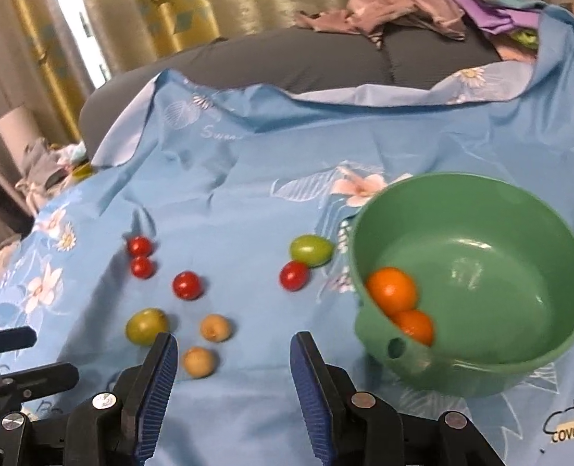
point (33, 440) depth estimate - 4.6 cm
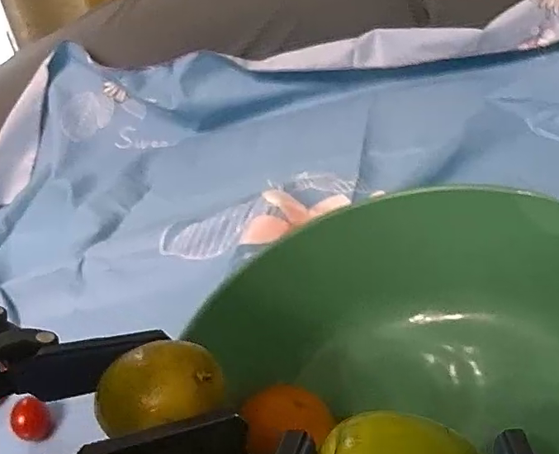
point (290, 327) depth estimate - 25.5 cm
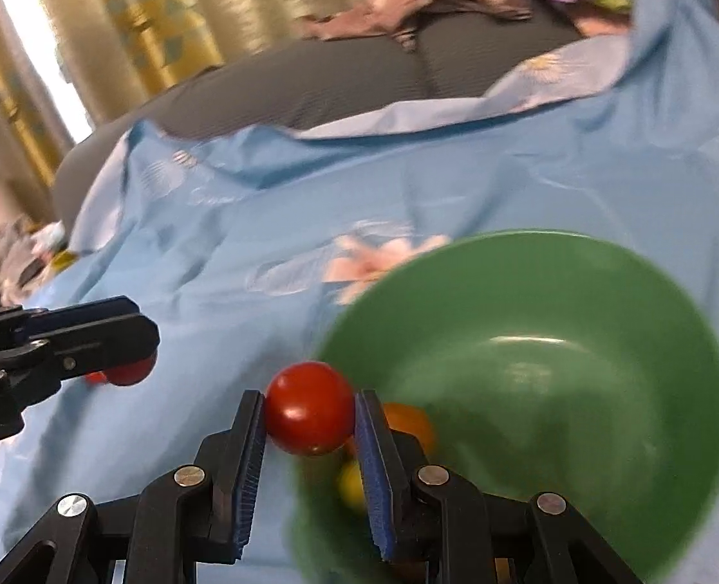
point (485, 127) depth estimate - 51.2 cm
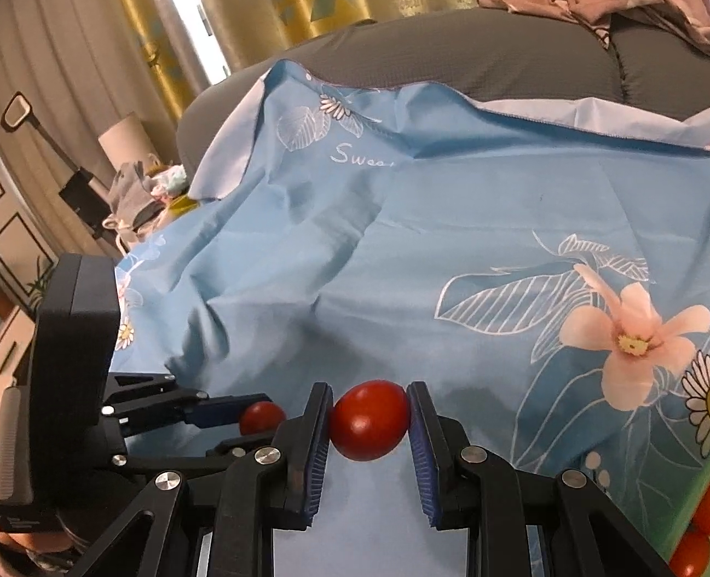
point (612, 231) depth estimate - 21.0 cm
